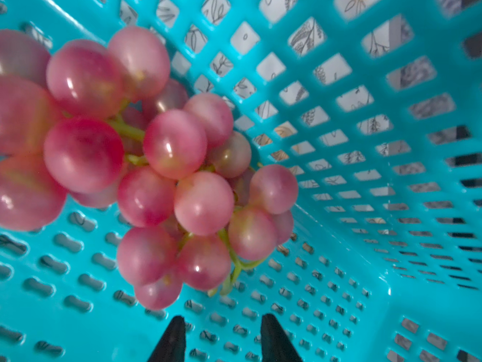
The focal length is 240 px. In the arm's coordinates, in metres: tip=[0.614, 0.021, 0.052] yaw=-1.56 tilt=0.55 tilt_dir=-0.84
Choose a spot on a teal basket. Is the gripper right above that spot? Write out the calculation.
Teal basket: pixel (410, 286)
Going straight down, the gripper lands at: (197, 292)
Gap right in the picture ≈ 0.136 m
Gap up in the picture ≈ -0.018 m, ignoring height (the point only appears above the landing spot because of the viewpoint)
Picture right, in the arm's axes = (cos(yaw), sin(yaw)) = (cos(-1.56), sin(-1.56)) = (0.011, -1.000)
Picture up, in the arm's axes = (-sin(yaw), cos(yaw)) = (1.000, 0.011)
Move = gap right × picture right + gap up × picture up = 0.136 × (0.011, -1.000) + (-0.018) × (1.000, 0.011) = (-0.017, -0.136) m
New position = tip + move = (0.614, 0.021) + (-0.017, -0.136) = (0.597, -0.115) m
Distance to move = √((-0.017)² + (-0.136)²) = 0.137 m
Lined up (within 0.02 m)? 0.137 ≥ 0.02, so no
